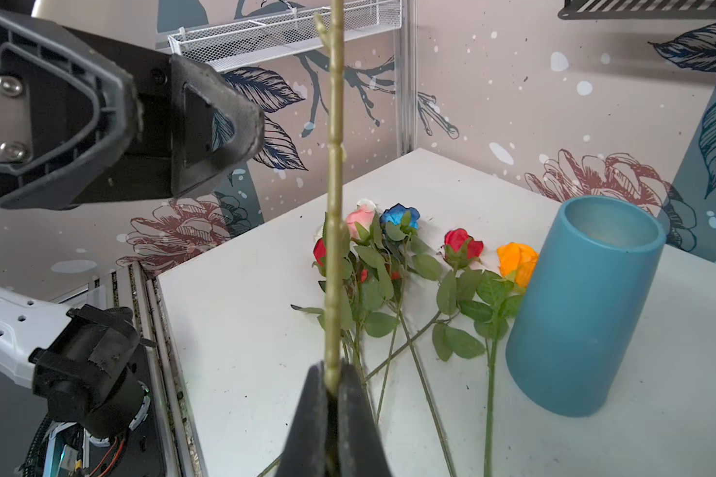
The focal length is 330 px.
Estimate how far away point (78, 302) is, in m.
0.59
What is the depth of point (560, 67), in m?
0.59
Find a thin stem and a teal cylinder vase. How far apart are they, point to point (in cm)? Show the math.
Thin stem: pixel (429, 400), depth ≈ 37.7 cm
Teal cylinder vase: pixel (604, 244), depth ≈ 25.3 cm
Difference across the image ≈ 21.1 cm
Depth difference = 37.7 - 25.3 = 12.4 cm
Distance = √(difference across the image² + depth difference²) = √(21.1² + 12.4²) = 24.5 cm
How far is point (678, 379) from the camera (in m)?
0.36
